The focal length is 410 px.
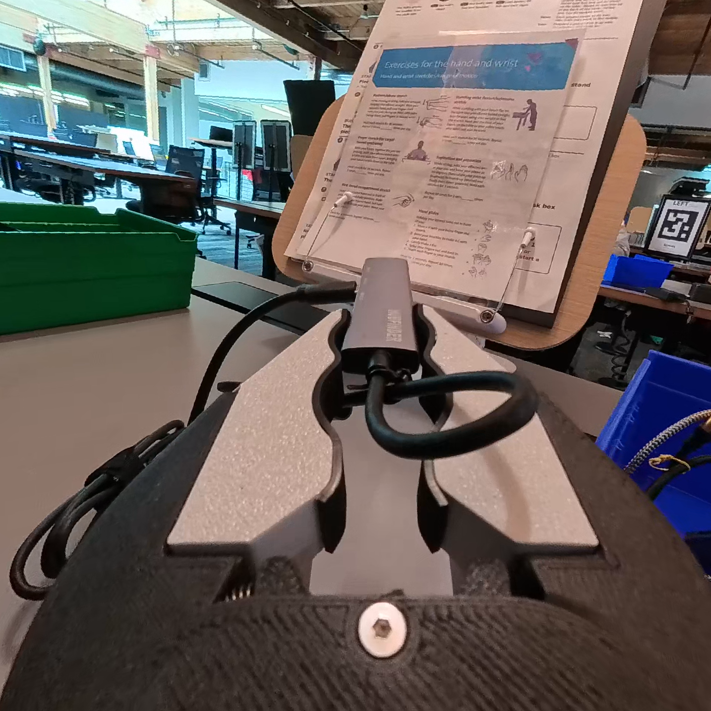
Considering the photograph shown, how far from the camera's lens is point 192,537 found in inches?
2.60

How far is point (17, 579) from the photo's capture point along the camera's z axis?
18.3cm

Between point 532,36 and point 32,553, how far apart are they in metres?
0.562

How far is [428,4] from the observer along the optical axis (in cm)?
45.9

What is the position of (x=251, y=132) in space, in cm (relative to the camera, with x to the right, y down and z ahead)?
(-71.7, -158.3, 289.3)

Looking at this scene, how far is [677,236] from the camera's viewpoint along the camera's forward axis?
1994 mm

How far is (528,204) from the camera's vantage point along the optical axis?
36.0 cm

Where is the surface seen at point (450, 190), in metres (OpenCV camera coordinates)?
(0.095, -0.165, 0.393)

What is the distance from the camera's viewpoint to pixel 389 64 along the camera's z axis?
45.3 cm

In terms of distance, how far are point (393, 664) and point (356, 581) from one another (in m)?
0.187

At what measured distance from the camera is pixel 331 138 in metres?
0.463

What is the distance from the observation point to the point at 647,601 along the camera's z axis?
5.4 centimetres

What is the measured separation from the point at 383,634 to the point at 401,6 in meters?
0.620

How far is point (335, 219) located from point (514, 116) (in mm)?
204

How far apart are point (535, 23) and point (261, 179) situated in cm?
443.1

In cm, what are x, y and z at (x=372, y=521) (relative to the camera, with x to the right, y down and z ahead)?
(1.2, 10.2, 25.5)

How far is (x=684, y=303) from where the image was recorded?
48.94 inches

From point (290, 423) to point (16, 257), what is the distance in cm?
45.0
